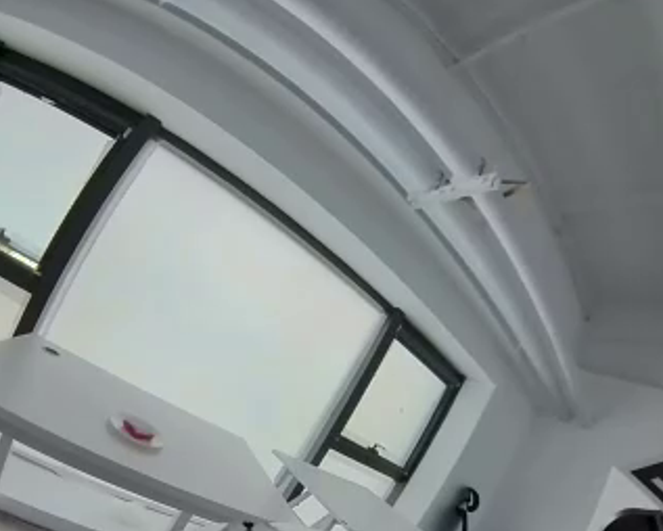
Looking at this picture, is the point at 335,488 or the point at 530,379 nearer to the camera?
the point at 335,488

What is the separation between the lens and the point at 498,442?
7.154 ft

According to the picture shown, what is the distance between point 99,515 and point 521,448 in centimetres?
321.3

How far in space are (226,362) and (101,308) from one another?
653 millimetres

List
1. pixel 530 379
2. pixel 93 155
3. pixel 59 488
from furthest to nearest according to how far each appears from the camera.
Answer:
1. pixel 530 379
2. pixel 93 155
3. pixel 59 488

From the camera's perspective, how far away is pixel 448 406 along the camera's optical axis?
216.2cm

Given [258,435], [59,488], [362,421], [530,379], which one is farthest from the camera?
[530,379]

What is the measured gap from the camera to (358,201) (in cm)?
149.1

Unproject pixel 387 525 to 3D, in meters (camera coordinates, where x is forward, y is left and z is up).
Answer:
(1.036, -0.300, -1.037)

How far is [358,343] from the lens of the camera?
1.85 meters

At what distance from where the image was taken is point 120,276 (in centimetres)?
120.7

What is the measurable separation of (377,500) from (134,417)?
52.86 inches

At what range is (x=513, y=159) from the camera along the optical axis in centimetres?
133.7

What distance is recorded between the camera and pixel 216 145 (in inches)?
51.53

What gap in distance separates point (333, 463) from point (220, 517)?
141.8cm

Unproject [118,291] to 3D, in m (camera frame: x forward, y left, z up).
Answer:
(1.193, 0.924, -0.067)

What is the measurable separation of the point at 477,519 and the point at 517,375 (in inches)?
49.78

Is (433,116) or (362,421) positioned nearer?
(433,116)

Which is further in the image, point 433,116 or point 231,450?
point 433,116

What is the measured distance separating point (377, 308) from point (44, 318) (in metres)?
1.74

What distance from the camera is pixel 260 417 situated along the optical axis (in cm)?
148.9

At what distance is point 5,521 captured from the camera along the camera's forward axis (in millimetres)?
486

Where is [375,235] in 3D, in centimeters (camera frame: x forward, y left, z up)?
(152.7, -20.0, 14.0)
